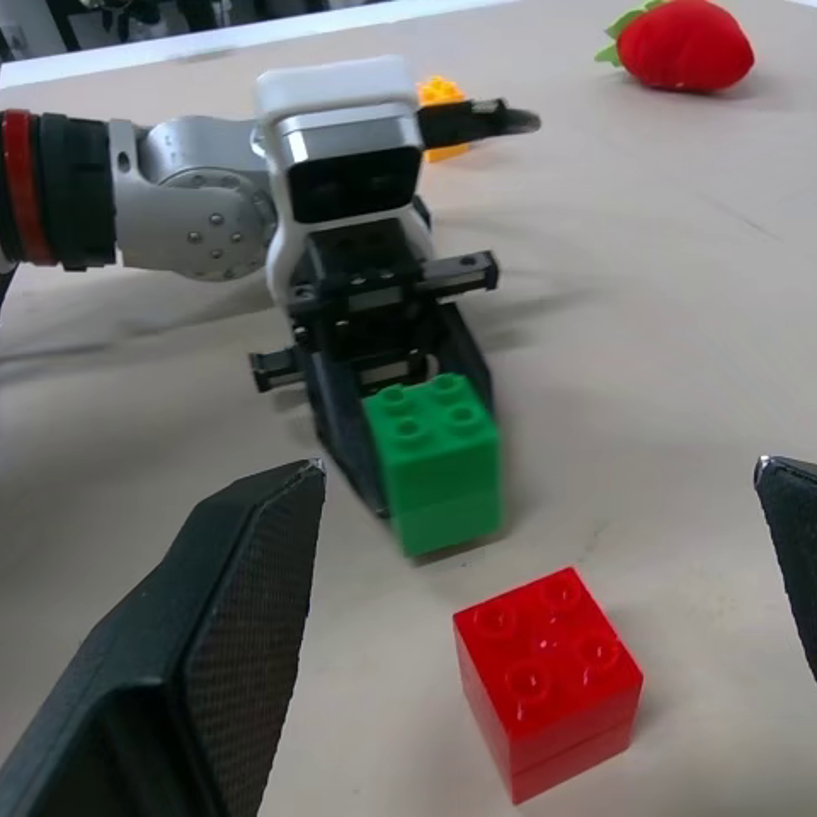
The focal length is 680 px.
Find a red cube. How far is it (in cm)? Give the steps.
Position in the image: (548, 678)
Endpoints: (511, 590), (591, 768)
Apparent size = √((591 - 511)² + (768 - 590)²) = 195 px
Physical size ≈ 4.4 cm
Distance = focal length · physical size / apparent size = 680 · 4.4 / 195 = 15.3 cm
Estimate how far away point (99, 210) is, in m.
0.261
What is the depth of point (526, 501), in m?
0.219
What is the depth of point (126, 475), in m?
0.241
